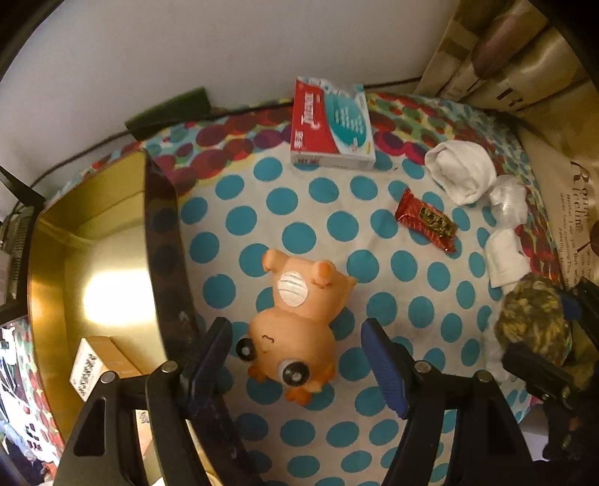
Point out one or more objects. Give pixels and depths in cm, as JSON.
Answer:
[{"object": "orange toy", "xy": [296, 329], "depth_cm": 10.5}]

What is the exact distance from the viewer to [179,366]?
0.239 ft

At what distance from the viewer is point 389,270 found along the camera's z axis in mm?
158

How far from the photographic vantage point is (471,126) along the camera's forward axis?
215mm

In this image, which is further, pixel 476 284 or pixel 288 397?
pixel 476 284

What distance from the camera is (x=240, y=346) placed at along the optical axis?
0.11 metres

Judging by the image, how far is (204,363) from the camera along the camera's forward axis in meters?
0.08

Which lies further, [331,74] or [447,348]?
[331,74]

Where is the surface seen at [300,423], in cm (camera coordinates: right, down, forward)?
(0.3, 11.4, 12.8)

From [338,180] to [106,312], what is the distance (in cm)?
22.6

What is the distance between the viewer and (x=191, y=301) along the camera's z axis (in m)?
0.15

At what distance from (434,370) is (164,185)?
197 millimetres

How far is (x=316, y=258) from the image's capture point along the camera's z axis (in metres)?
0.16

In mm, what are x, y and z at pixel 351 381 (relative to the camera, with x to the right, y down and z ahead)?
(38, 84, 137)

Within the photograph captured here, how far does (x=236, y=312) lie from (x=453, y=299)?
16.8 centimetres

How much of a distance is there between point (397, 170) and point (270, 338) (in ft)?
0.58

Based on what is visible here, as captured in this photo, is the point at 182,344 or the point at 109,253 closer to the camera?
the point at 182,344

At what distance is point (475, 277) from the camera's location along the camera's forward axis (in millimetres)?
158
